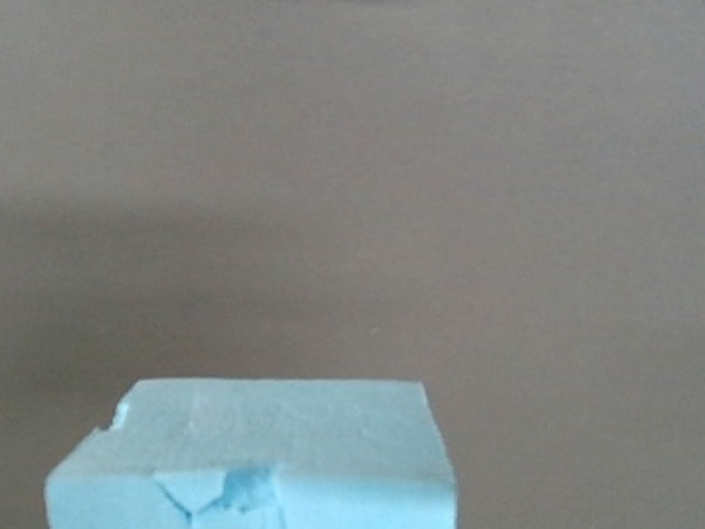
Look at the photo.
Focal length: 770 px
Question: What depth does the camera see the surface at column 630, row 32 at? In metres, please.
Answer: ~0.431 meters

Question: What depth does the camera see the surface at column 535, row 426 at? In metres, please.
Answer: ~0.496 meters

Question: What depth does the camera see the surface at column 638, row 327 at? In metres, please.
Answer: ~0.478 meters

